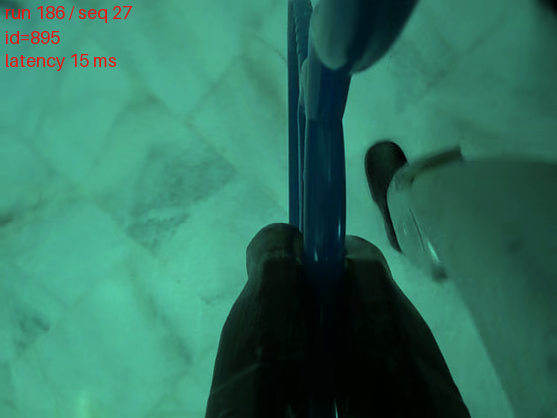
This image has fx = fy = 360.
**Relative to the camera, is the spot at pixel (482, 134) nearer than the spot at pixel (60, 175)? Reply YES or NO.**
YES

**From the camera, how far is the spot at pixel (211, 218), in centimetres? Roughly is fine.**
The spot at pixel (211, 218) lies at roughly 68 cm from the camera.

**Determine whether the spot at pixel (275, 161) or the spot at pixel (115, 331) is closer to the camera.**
Of the two, the spot at pixel (275, 161) and the spot at pixel (115, 331), the one nearest the camera is the spot at pixel (275, 161).

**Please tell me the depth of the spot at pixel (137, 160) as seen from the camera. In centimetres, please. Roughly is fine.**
From the lens, the spot at pixel (137, 160) is about 69 cm away.

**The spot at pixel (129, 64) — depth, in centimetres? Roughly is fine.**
The distance from the camera to the spot at pixel (129, 64) is 66 cm.

